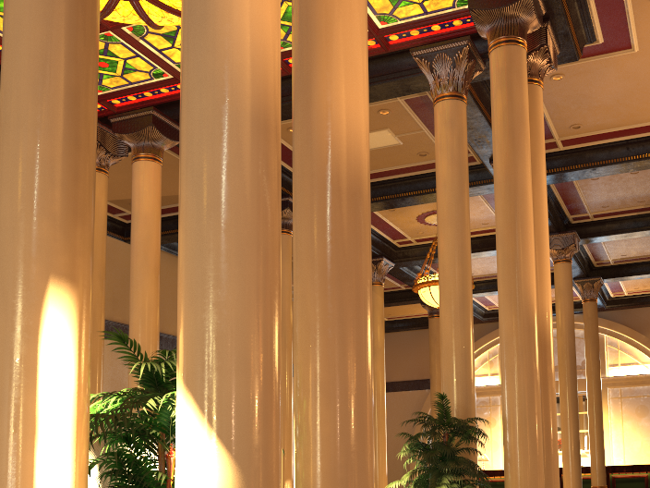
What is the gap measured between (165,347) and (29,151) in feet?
44.5

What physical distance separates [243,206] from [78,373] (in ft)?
3.04

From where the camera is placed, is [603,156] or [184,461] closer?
[184,461]

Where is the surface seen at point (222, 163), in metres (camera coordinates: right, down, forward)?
(-0.34, -0.26, 2.79)

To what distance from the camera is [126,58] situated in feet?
32.4

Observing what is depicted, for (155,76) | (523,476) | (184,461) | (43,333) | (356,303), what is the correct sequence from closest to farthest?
(184,461) → (43,333) → (356,303) → (523,476) → (155,76)

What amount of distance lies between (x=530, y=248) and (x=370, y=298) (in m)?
4.04

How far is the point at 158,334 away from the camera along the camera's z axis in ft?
32.8

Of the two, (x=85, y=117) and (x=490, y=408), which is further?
(x=490, y=408)

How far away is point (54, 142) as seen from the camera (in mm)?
3219

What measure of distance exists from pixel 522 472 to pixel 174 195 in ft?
30.0

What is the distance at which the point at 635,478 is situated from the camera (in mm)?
18882

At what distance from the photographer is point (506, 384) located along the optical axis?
6932 millimetres

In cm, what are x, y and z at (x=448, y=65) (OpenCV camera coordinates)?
(129, -187, 884)

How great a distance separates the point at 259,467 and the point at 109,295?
13160mm

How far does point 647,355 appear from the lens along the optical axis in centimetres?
2207

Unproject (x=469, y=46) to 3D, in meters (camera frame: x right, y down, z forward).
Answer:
(1.50, -2.05, 8.76)

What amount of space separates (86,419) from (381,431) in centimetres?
1356

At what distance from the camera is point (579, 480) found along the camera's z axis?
1413 centimetres

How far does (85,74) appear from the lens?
3.38 m

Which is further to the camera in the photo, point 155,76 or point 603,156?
point 603,156

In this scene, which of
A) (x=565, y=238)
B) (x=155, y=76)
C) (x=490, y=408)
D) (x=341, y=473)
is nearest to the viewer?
(x=341, y=473)

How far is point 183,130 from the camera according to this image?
2.92 meters
